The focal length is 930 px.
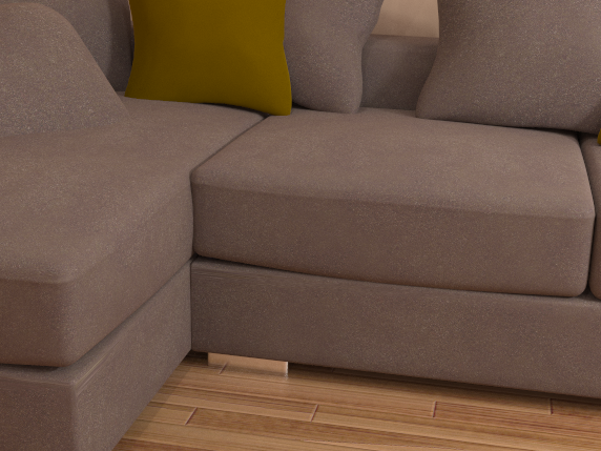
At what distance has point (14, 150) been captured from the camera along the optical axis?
7.62ft

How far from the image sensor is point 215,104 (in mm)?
3042

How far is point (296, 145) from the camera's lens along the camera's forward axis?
2516 millimetres

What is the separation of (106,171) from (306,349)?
68cm

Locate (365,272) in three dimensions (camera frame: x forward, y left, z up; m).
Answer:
(2.30, -0.16, -0.12)

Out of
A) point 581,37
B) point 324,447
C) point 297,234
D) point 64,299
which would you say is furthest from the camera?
point 581,37

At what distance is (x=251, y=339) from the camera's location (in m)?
2.44

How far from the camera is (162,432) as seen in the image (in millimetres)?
2218

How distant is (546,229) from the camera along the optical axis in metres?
2.17

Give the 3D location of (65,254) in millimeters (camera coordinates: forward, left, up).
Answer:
(1813, 449, -56)

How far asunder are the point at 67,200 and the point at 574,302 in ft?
3.93

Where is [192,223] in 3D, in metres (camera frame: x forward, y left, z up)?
(2.38, 0.27, 0.01)

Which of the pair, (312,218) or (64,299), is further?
(312,218)

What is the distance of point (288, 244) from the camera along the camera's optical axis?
233 cm

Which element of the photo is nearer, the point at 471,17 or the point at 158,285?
the point at 158,285

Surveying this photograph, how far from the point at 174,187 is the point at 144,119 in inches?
20.5

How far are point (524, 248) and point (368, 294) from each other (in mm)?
405

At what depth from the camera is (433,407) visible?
92.0 inches

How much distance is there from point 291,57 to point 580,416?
146 cm

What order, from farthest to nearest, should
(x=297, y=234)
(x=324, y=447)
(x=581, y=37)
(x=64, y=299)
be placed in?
(x=581, y=37) → (x=297, y=234) → (x=324, y=447) → (x=64, y=299)

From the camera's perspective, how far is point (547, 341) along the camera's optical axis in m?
2.26

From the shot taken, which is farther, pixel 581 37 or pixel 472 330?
pixel 581 37

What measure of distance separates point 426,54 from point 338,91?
34 cm
